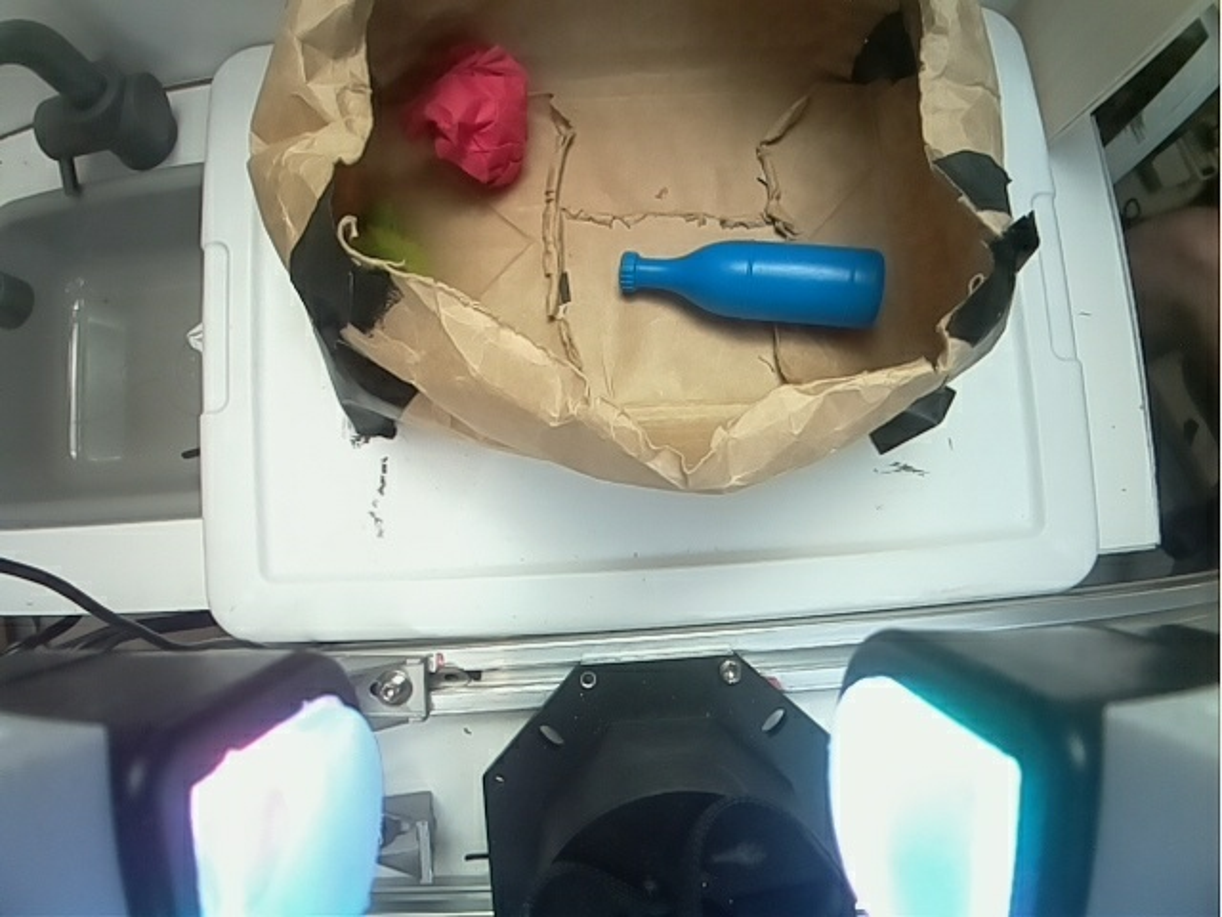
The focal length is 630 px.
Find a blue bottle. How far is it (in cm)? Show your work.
Pixel: (760, 281)
Endpoints: (619, 271), (883, 291)
Apparent size = sqrt((883 - 619)**2 + (291 - 271)**2) = 265 px
Physical size ~ 11.1 cm
Depth = focal length * physical size / apparent size = 630 * 11.1 / 265 = 26.4 cm
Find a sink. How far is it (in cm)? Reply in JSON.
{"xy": [94, 342], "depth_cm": 35.1}
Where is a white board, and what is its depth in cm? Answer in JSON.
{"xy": [631, 553], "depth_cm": 28.1}
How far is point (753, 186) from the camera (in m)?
0.30
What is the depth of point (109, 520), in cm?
30.7
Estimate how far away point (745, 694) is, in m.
0.26
